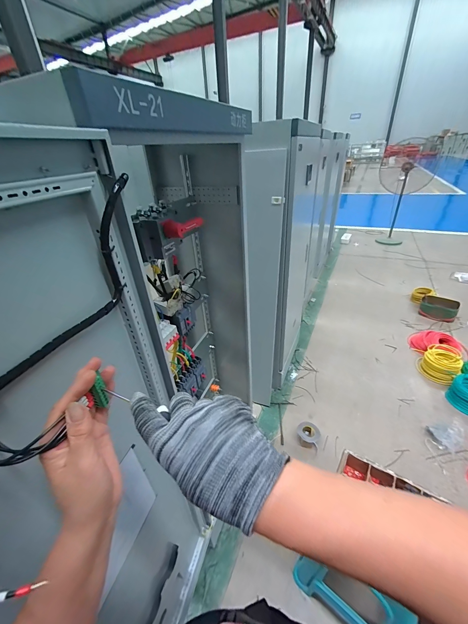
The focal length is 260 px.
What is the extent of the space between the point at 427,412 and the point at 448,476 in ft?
1.254

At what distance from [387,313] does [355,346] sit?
0.615 m

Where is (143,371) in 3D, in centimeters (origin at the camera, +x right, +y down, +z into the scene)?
(-17.7, 11.6, 50.0)

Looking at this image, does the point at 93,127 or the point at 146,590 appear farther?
the point at 146,590

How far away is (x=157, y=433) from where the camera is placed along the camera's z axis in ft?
0.709

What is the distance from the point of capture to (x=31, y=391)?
37.3cm

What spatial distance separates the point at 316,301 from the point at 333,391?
1236 mm

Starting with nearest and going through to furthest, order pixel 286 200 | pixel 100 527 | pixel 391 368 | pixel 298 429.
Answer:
pixel 100 527, pixel 286 200, pixel 298 429, pixel 391 368

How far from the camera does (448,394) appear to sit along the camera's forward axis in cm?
163.7

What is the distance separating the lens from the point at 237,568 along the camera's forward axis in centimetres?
103.7

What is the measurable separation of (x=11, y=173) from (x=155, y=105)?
0.851 ft

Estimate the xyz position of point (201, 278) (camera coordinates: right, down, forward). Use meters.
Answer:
(-0.141, -0.144, 1.103)

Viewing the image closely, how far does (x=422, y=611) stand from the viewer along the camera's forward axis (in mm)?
173

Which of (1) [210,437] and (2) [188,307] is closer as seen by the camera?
(1) [210,437]

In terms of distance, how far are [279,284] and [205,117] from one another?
0.897 m

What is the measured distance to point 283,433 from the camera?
1.503 metres

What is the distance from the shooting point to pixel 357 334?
2.224 meters

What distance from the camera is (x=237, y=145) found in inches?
30.78

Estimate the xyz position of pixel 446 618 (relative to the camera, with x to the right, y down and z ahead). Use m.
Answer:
(0.139, 0.201, 0.168)

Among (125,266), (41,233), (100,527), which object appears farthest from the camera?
(125,266)

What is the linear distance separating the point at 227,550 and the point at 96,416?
4.017ft

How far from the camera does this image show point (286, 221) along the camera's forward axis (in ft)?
3.938

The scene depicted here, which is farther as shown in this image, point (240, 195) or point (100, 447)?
point (240, 195)
